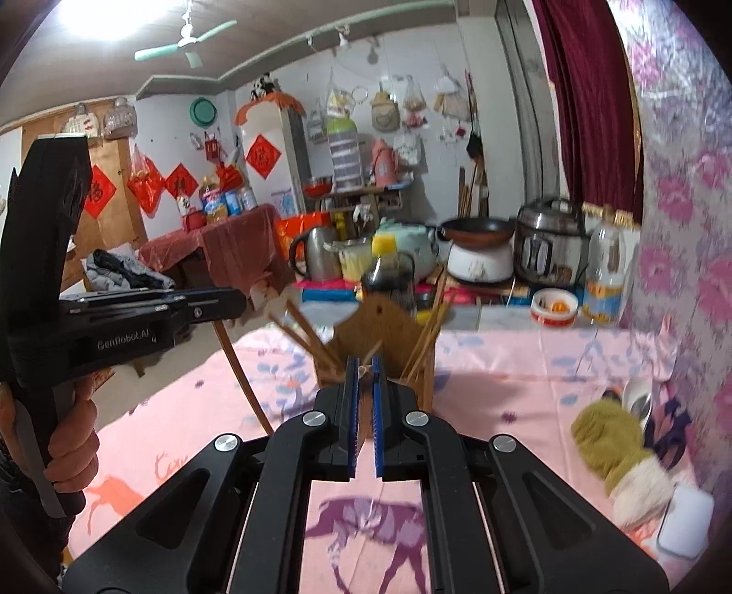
the spot at <212, 137> z-depth:
2.38 meters
closer: the spot at <507, 211> or the spot at <400, 216>:
the spot at <507, 211>
depth at the spot at <400, 112>:
2.01 meters
distance camera to the spot at <592, 273>:
0.51 meters
camera depth of the spot at <326, 207>:
2.35 meters
the spot at <376, 71> distance from lens:
1.89 meters
